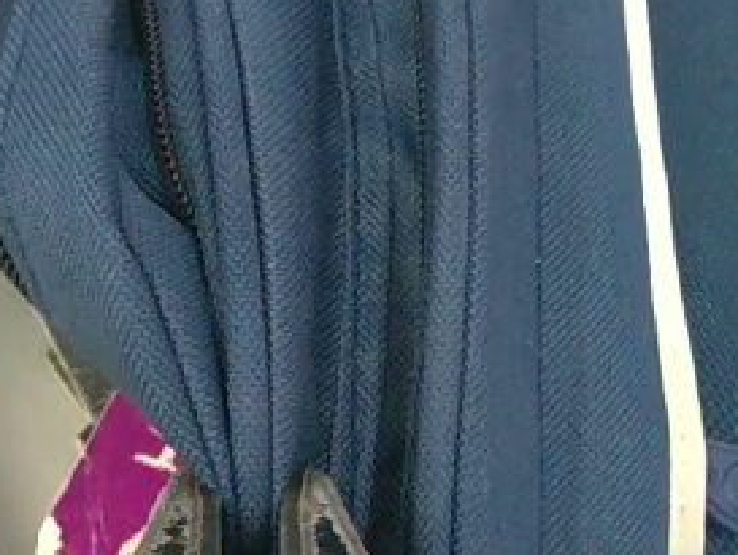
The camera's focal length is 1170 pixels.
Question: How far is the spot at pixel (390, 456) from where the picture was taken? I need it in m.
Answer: Roughly 0.143m.

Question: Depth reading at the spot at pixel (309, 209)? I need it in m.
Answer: Roughly 0.144m.

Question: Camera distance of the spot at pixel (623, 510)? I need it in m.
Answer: Roughly 0.154m.

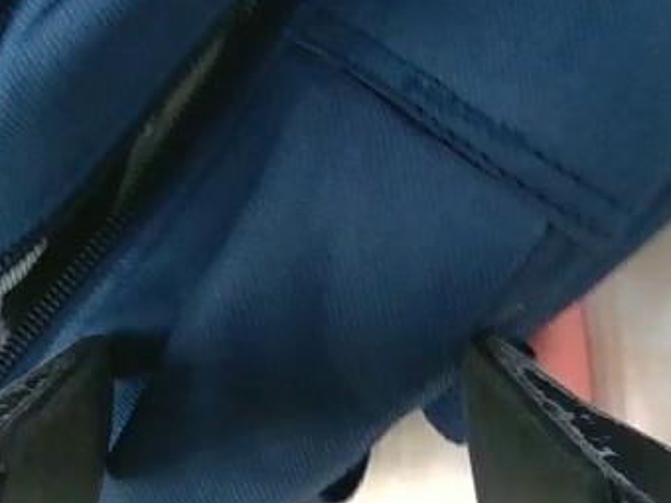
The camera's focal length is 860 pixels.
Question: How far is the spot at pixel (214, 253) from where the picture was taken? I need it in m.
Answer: Roughly 0.132m.

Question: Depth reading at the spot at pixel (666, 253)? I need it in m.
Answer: Roughly 0.168m.

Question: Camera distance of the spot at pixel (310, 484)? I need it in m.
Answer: Roughly 0.143m.

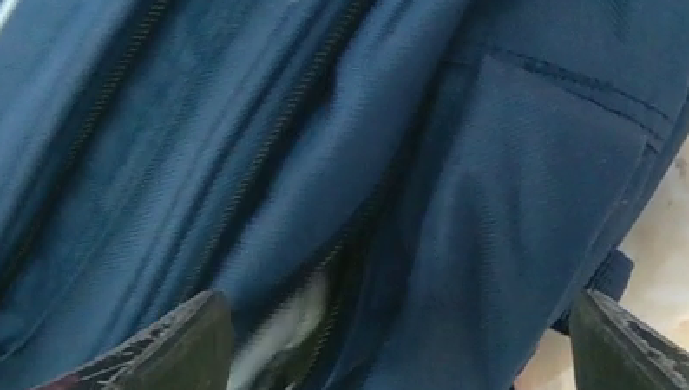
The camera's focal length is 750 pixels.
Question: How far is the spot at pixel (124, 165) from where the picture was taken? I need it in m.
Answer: Roughly 0.188m.

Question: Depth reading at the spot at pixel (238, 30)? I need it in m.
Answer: Roughly 0.169m.

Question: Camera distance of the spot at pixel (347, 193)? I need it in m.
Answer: Roughly 0.160m.

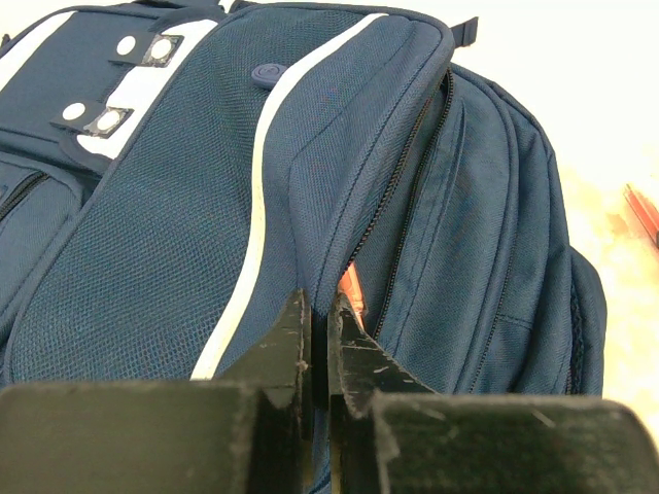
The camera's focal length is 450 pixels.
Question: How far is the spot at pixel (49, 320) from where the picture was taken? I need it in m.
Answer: Roughly 0.175m.

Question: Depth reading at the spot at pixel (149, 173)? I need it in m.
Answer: Roughly 0.207m.

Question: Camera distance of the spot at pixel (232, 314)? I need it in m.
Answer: Roughly 0.172m.

